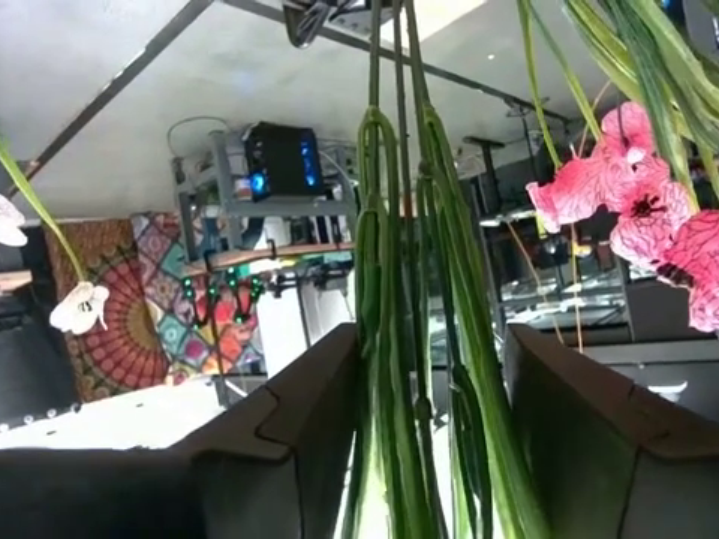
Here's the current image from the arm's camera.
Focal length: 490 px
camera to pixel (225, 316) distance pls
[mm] 3904 mm
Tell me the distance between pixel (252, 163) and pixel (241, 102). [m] 0.503 m
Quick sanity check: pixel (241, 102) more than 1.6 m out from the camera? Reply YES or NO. YES
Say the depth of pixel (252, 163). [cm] 318.2 cm
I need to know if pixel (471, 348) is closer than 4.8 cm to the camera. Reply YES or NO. NO
